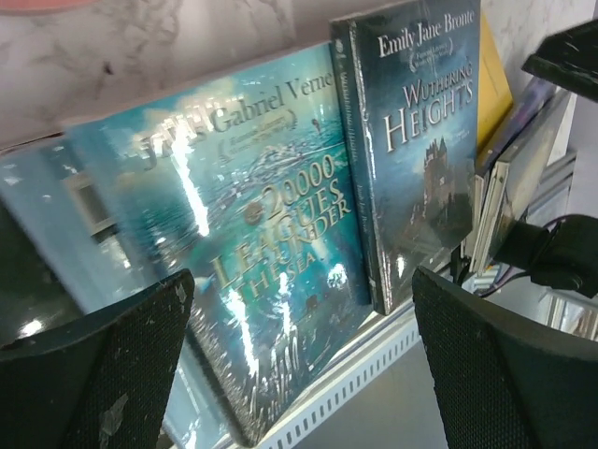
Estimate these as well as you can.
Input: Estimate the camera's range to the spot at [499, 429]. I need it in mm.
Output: about 80 mm
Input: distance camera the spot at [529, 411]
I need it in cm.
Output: about 6.9 cm
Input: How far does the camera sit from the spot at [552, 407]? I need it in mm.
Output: about 62 mm
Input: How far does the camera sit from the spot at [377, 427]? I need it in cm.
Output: about 47.2 cm
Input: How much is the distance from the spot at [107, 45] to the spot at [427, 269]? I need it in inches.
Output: about 7.4 in
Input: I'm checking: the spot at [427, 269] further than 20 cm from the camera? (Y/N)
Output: N
